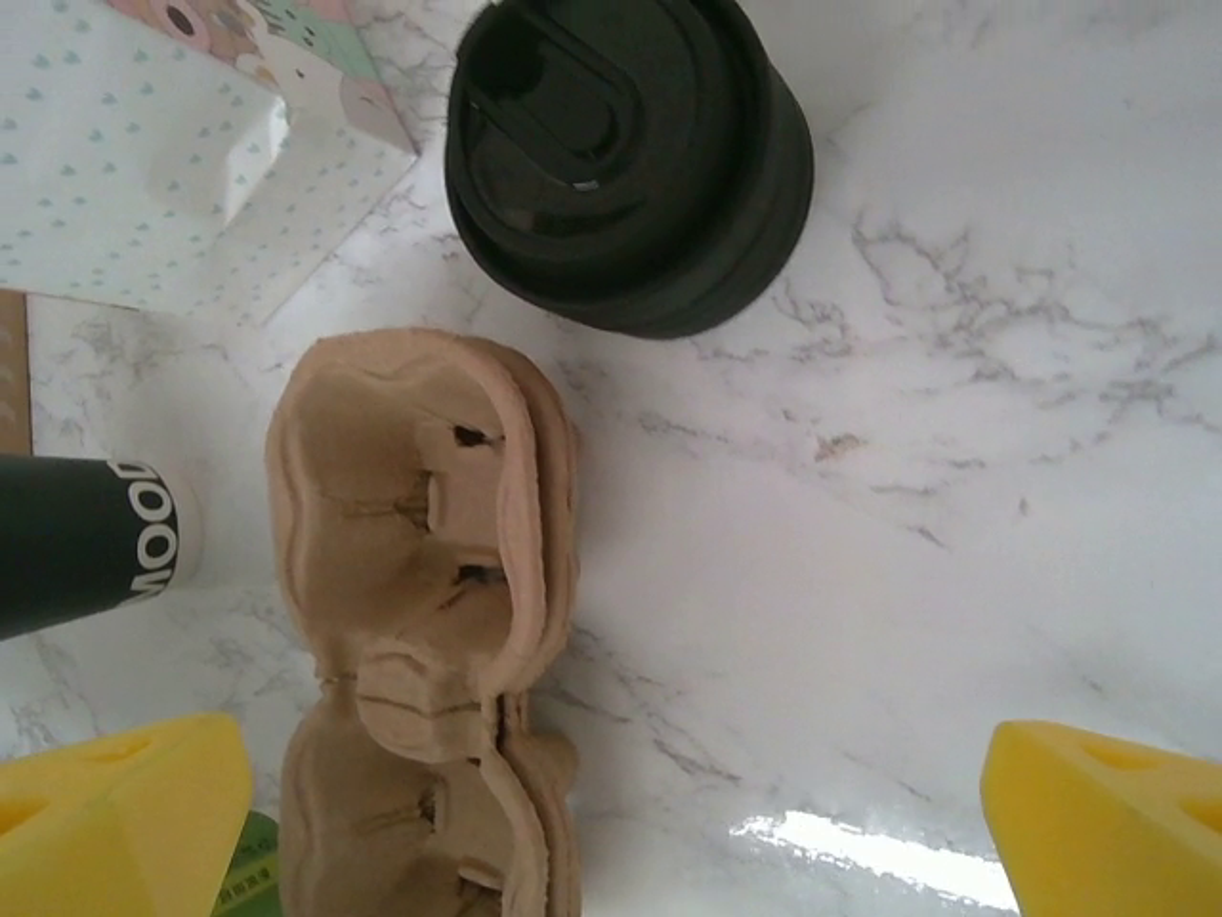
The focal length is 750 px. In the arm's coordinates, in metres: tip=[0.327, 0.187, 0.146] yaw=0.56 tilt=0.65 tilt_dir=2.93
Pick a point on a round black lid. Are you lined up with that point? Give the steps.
Round black lid: pixel (596, 109)
Going straight down, the gripper lands at: (849, 594)
Offset right in the image: about -0.043 m
Offset up in the image: about 0.120 m
Image right, in the arm's axes = (cos(yaw), sin(yaw)) = (cos(0.56), sin(0.56)) = (0.847, 0.531)
Image up, in the arm's axes = (-sin(yaw), cos(yaw)) = (-0.531, 0.847)
Move = offset right * image right + offset up * image up = -0.043 * (0.847, 0.531) + 0.120 * (-0.531, 0.847) = (-0.100, 0.079) m
Goal = tip + move = (0.327, 0.187) + (-0.100, 0.079) = (0.227, 0.266) m
Length of the move = sqrt((-0.100)^2 + 0.079^2) = 0.127 m
Lined up (within 0.02 m)? 0.127 >= 0.02, so no
